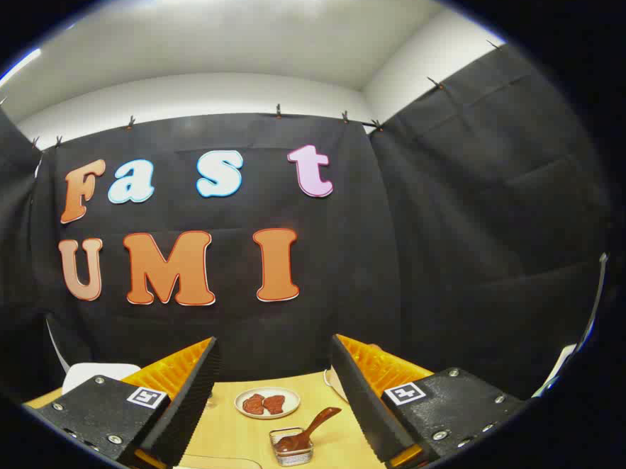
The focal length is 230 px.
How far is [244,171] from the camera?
34.46 inches

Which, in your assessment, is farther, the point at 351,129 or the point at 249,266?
the point at 351,129

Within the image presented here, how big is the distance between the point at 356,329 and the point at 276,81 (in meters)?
2.33

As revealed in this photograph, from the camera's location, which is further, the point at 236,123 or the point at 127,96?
the point at 127,96

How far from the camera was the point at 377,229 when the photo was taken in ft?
3.35

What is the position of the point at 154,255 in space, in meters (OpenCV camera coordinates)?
(-0.572, 0.087, 0.684)

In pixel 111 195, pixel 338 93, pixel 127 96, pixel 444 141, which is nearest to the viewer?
pixel 111 195

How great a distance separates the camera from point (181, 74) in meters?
1.36

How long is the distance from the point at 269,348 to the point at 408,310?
0.62 m

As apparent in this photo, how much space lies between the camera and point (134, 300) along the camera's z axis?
622 mm

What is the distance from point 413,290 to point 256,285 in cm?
67.3

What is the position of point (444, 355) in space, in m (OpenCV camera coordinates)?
(0.565, 0.532, 0.681)

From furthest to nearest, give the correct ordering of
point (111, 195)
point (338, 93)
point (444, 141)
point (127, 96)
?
point (338, 93)
point (127, 96)
point (444, 141)
point (111, 195)

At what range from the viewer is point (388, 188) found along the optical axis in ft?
3.87

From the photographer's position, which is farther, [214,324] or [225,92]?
[225,92]

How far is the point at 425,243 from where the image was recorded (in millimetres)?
926

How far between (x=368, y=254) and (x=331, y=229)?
20.6 cm

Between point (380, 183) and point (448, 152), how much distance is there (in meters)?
0.42

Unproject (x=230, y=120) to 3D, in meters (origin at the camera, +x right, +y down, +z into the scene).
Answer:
(-0.368, -0.628, 0.909)

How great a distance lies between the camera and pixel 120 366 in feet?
1.18

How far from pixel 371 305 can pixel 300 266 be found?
36.2 cm

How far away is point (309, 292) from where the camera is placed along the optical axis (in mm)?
845

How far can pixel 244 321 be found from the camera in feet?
2.44
